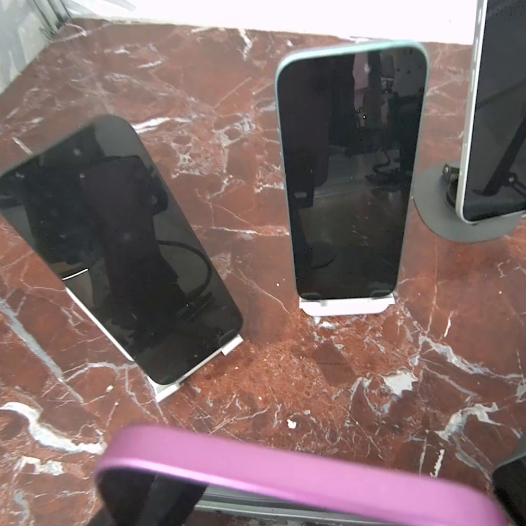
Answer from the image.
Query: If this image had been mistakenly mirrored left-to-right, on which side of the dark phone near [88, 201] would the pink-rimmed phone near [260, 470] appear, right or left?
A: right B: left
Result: B
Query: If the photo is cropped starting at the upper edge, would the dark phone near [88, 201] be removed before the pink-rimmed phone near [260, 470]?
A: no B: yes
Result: B
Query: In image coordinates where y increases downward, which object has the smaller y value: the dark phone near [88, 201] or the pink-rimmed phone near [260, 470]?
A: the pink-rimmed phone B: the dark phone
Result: B
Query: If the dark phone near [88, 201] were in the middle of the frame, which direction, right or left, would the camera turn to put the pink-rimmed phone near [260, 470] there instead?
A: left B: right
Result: B
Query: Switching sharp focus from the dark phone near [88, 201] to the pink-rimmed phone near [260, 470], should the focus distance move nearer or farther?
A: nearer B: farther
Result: A
